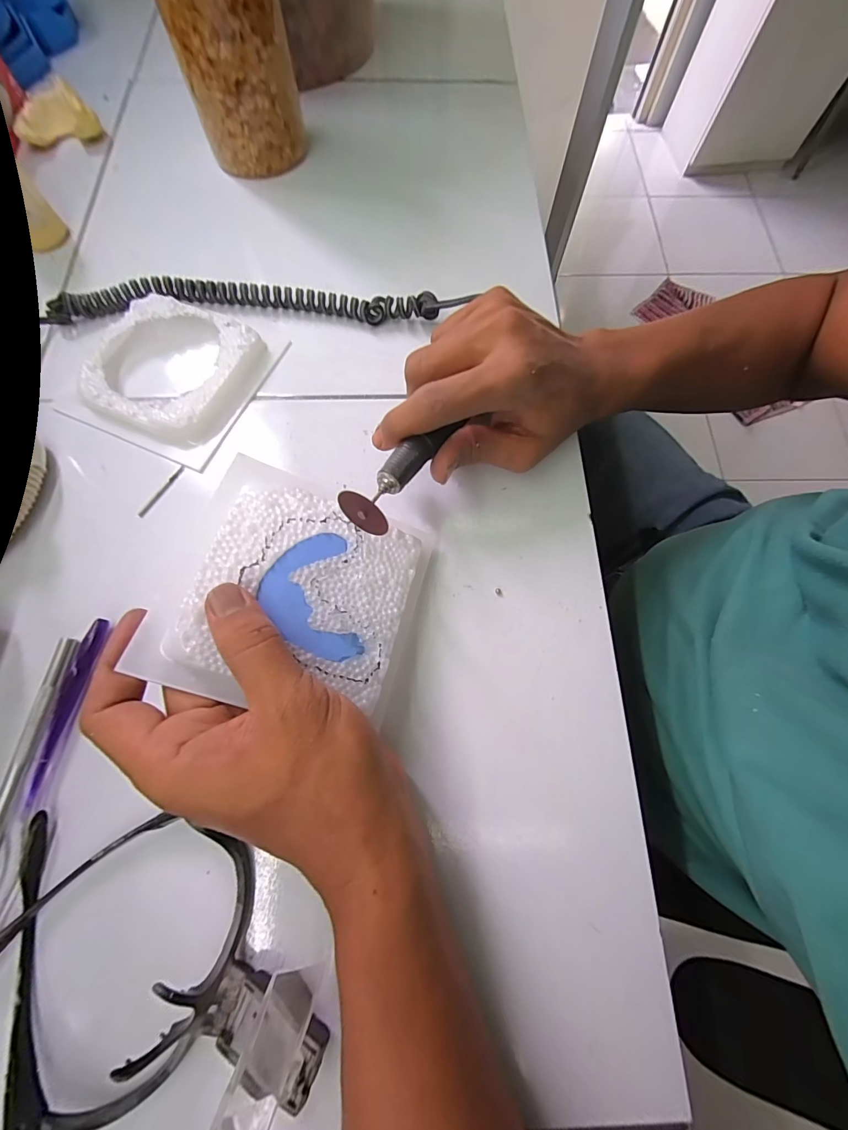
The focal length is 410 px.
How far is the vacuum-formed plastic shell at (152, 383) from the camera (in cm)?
29.9
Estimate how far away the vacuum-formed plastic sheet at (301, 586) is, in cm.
22.1
